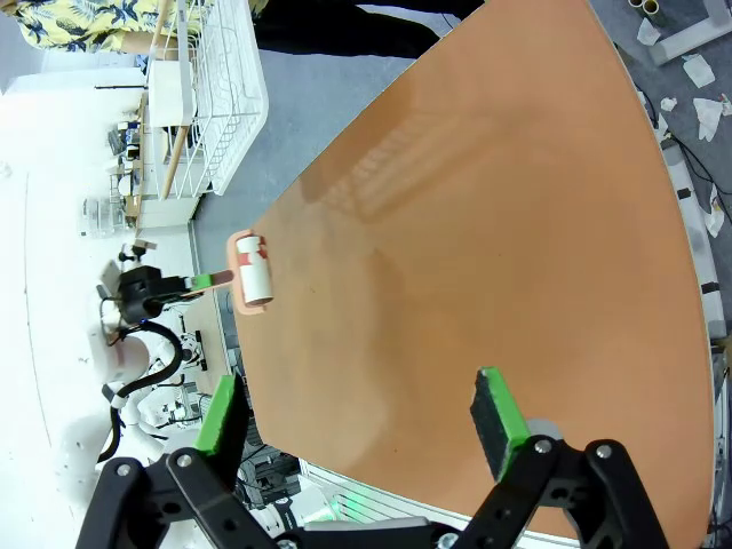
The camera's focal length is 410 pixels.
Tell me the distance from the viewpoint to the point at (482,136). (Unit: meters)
0.434 meters

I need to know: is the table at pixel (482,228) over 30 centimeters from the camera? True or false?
true

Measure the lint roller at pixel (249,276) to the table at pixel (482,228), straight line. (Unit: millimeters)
368 millimeters

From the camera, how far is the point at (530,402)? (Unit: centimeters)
40.7 centimeters

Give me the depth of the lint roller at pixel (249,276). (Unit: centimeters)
63.6 centimeters

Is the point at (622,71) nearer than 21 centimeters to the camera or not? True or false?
false

